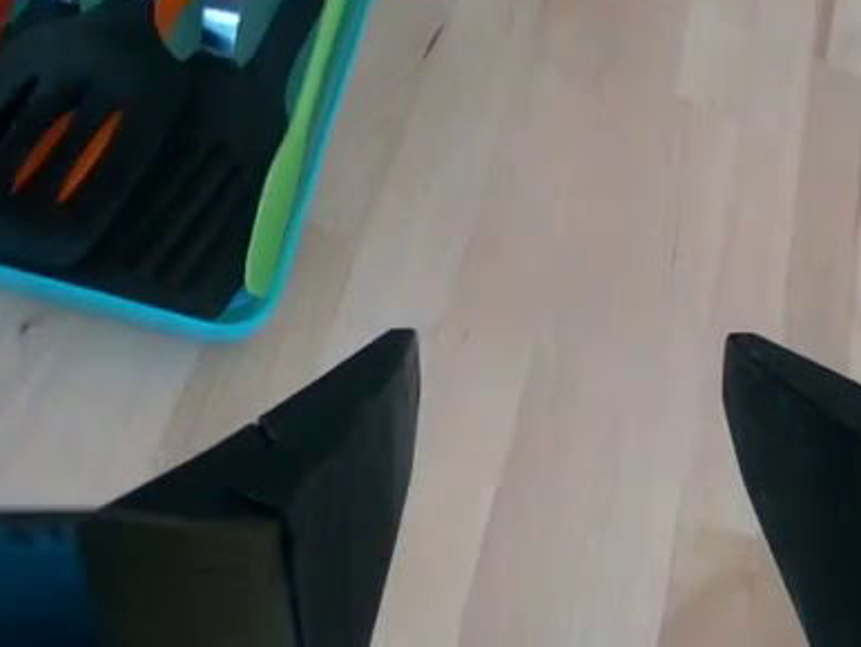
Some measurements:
Would translating the gripper in the image's +x direction increase its horizontal distance from the teal tray located at (68, 268)? True or false?
True.
Relative to the black turners located at (114, 179), where is the teal tray located at (68, 268) along the camera's left/right, up/down and forward/back axes? [millimetres] A rough figure will do. Count right and down and forward as positive.
(-14, 35, -9)
